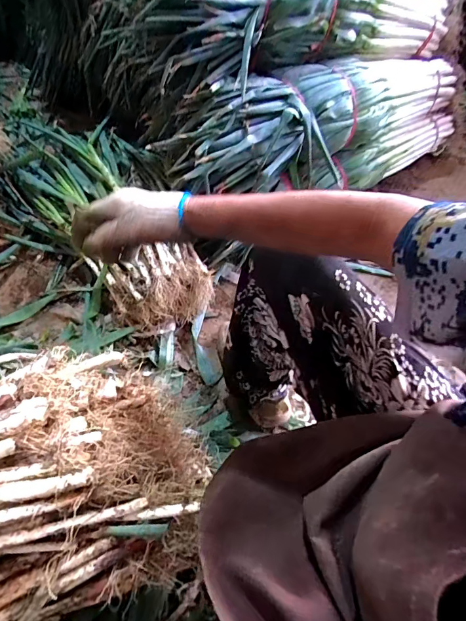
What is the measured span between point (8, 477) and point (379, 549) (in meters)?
0.374

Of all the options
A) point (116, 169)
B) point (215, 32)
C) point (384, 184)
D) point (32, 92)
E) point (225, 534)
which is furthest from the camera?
point (32, 92)

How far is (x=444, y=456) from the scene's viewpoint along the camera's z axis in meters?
0.285

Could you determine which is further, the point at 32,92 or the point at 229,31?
the point at 32,92

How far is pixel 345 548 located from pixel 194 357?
0.558 metres

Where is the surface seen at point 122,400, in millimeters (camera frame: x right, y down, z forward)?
(-162, 129, 557)

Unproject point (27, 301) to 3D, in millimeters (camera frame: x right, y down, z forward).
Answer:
(-560, -24, 1003)

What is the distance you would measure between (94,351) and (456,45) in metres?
1.446

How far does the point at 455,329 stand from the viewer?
1.032 ft

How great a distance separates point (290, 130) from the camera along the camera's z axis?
0.886 m

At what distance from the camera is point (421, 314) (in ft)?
1.153

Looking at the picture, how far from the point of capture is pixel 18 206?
109.6cm

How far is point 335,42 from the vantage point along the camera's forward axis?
3.181ft

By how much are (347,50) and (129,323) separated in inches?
36.68

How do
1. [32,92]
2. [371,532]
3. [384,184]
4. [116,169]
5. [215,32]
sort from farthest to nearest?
[32,92] > [384,184] > [116,169] > [215,32] > [371,532]

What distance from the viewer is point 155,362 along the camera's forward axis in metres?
0.909

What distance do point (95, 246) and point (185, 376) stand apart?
532 millimetres

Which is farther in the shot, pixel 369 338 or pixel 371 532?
pixel 369 338

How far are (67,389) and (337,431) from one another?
0.357 metres

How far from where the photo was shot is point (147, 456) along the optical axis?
504 mm

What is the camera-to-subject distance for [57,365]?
53.9 cm

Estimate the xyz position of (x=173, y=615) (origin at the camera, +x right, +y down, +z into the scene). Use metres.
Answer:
(-0.093, 0.456, 0.609)

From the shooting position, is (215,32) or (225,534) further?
(215,32)
